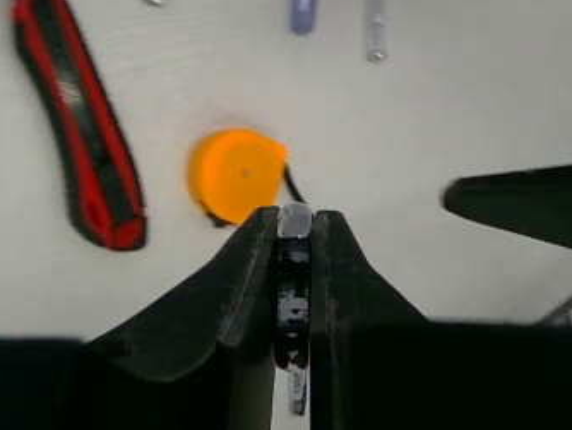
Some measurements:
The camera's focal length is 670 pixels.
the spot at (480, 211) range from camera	20 centimeters
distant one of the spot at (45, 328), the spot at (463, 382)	The spot at (45, 328)
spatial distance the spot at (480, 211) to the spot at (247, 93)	24 centimeters
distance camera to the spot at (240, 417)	10 centimeters
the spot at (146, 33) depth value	37 centimeters
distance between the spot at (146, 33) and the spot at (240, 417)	31 centimeters
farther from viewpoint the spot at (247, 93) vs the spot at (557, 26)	The spot at (557, 26)
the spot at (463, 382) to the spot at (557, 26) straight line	66 centimeters
